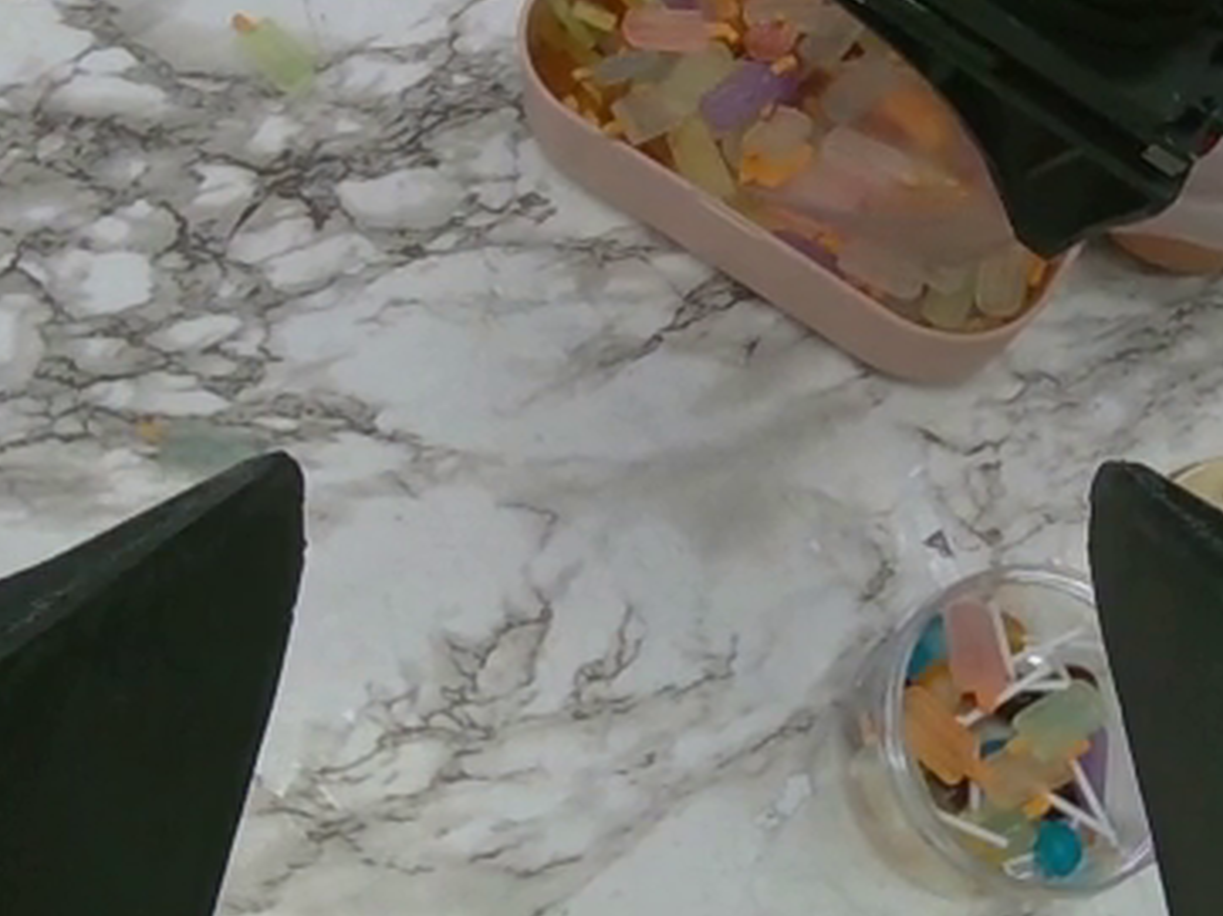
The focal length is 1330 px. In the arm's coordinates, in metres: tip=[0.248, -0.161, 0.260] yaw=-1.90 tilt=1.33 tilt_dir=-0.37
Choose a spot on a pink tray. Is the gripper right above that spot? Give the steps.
Pink tray: pixel (927, 356)
Where the gripper would land: (604, 777)
Gap right in the picture: about 0.092 m
Gap up in the picture: about 0.120 m
Picture right, in the arm's axes = (cos(yaw), sin(yaw)) = (cos(-1.90), sin(-1.90)) = (-0.323, -0.946)
Picture up, in the arm's axes = (-sin(yaw), cos(yaw)) = (0.946, -0.323)
Move = gap right * picture right + gap up * picture up = 0.092 * (-0.323, -0.946) + 0.120 * (0.946, -0.323) = (0.084, -0.126) m
New position = tip + move = (0.248, -0.161) + (0.084, -0.126) = (0.332, -0.287) m
Length of the move = sqrt(0.084^2 + (-0.126)^2) = 0.151 m
Lined up (within 0.02 m)? 0.151 >= 0.02, so no
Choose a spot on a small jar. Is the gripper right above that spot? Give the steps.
Small jar: pixel (1062, 839)
Where the gripper would land: (604, 777)
Gap right in the picture: about 0.126 m
Gap up in the picture: about -0.017 m
Picture right, in the arm's axes = (cos(yaw), sin(yaw)) = (cos(-1.90), sin(-1.90)) = (-0.323, -0.946)
Picture up, in the arm's axes = (-sin(yaw), cos(yaw)) = (0.946, -0.323)
Move = gap right * picture right + gap up * picture up = 0.126 * (-0.323, -0.946) + (-0.017) * (0.946, -0.323) = (-0.057, -0.114) m
New position = tip + move = (0.248, -0.161) + (-0.057, -0.114) = (0.191, -0.275) m
Length of the move = sqrt((-0.057)^2 + (-0.114)^2) = 0.127 m
Lined up (within 0.02 m)? 0.127 >= 0.02, so no
